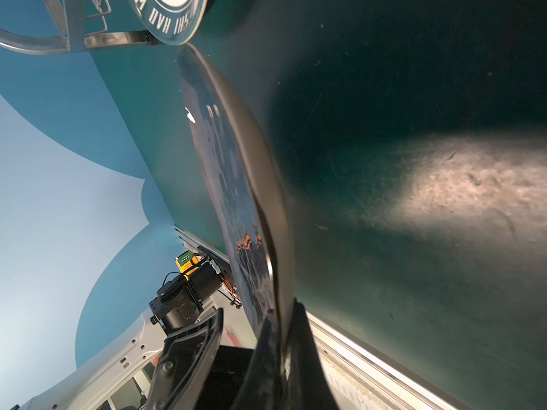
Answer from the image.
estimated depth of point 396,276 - 16.8 centimeters.
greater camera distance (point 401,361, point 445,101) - Point 401,361.
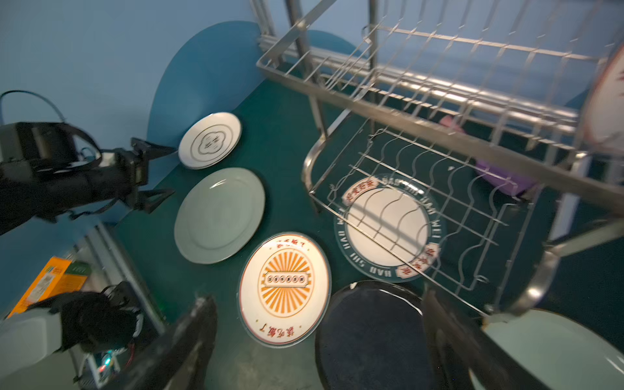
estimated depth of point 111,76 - 49.8 centimeters.
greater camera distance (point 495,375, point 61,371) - Point 61,371.
